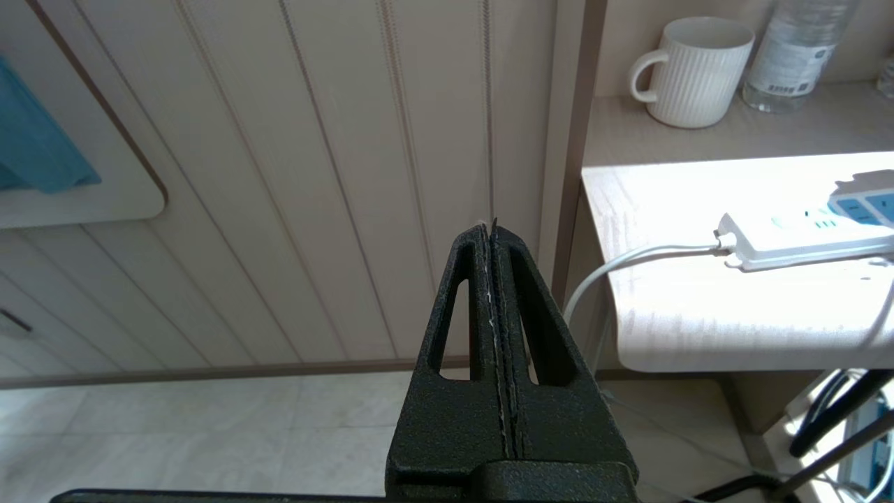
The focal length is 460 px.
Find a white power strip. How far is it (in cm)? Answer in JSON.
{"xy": [796, 236], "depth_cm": 36.8}
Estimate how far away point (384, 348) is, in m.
1.074
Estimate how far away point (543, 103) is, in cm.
62.4
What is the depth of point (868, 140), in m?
0.484
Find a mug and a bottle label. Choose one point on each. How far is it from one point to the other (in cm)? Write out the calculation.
Mug: at (700, 58), depth ~ 46.1 cm
Bottle label: at (790, 65), depth ~ 48.5 cm
Offset in the image plane ~ 11.0 cm
Depth offset = 48.5 - 46.1 = 2.4 cm
Total distance = sqrt(offset in the image plane**2 + depth offset**2) = sqrt(11.0**2 + 2.4**2) = 11.3 cm
